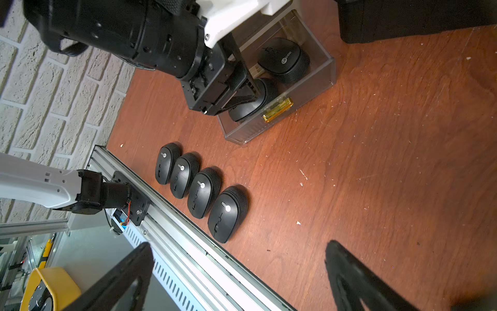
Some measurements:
* **the gold handle at 282,107 horizontal offset from tool tip:** 0.062 m right
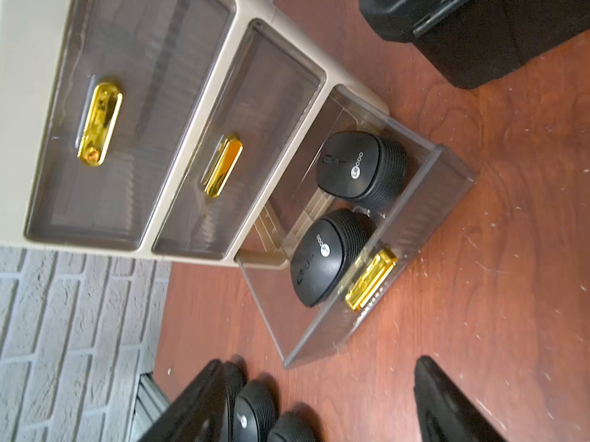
* **the gold drawer handle at 107,95 horizontal offset from tool tip:** 0.125 m left
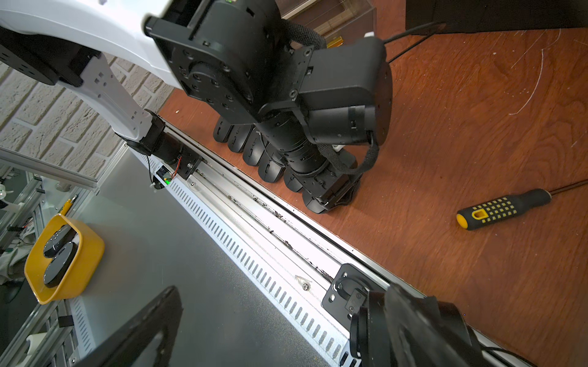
* **the screwdriver at 507,207 horizontal offset from tool tip:** 0.264 m right
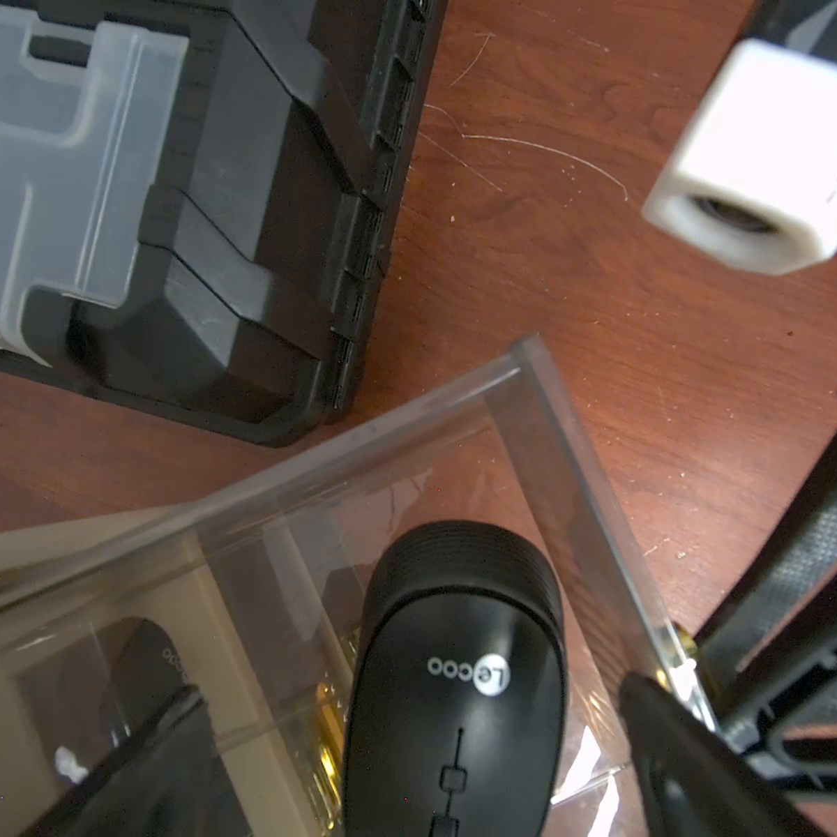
* **the black toolbox at 230,344 horizontal offset from tool tip:** 0.063 m left
